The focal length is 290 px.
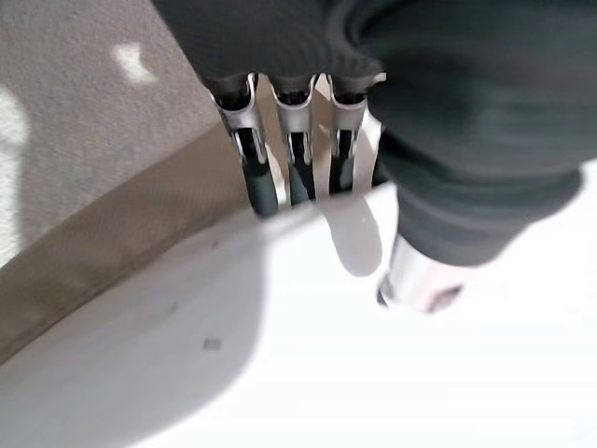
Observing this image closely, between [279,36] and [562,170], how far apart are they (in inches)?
3.50

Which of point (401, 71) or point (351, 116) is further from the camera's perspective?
point (351, 116)

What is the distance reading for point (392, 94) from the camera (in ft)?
0.28

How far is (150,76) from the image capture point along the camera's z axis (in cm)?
23.1

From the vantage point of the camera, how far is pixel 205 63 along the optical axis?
84 millimetres

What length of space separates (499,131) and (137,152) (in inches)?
9.19

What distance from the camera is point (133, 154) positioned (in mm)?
222

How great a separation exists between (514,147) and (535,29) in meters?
0.03

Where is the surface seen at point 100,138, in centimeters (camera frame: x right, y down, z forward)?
(-15.3, -7.6, 21.8)

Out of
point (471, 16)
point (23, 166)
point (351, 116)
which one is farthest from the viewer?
point (23, 166)

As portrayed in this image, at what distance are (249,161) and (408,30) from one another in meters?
0.09

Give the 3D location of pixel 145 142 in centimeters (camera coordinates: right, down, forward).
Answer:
(-12.3, -7.6, 22.4)

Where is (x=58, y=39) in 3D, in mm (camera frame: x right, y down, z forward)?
(-192, -157, 224)

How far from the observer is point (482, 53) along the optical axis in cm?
6.8

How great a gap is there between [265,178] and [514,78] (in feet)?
0.33

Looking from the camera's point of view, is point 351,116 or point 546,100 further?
point 351,116

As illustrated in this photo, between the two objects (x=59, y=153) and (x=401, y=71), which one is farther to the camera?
(x=59, y=153)

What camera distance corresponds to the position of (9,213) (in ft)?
0.67

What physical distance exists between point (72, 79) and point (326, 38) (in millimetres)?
251

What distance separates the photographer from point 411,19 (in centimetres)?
6.7

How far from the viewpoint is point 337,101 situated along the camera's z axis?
0.13 meters

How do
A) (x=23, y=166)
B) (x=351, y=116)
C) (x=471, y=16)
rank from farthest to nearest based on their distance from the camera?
(x=23, y=166)
(x=351, y=116)
(x=471, y=16)

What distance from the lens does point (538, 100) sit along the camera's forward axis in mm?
71
